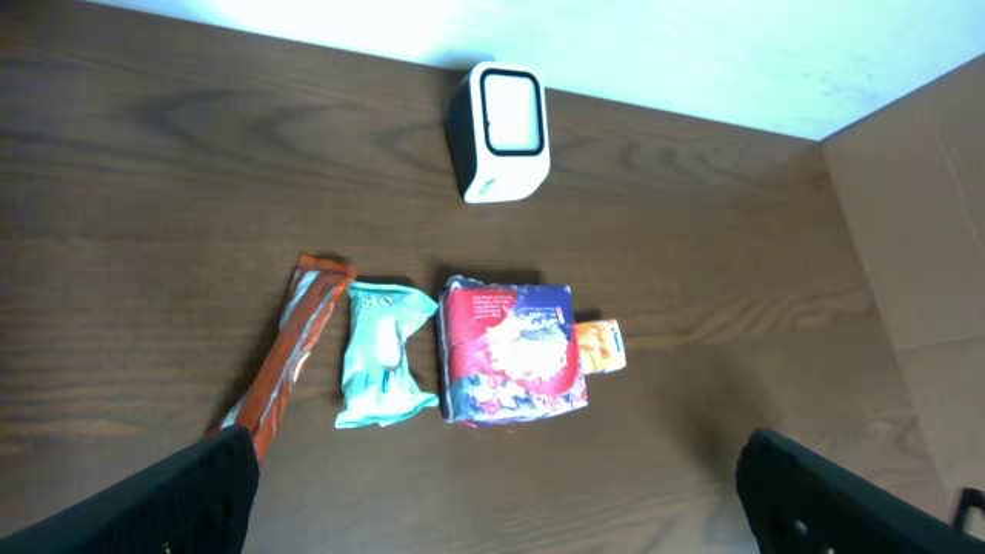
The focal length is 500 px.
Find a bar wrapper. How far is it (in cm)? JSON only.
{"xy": [511, 374], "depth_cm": 43.0}
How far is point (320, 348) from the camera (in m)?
0.420
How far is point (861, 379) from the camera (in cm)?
81.1
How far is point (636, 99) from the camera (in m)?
0.712
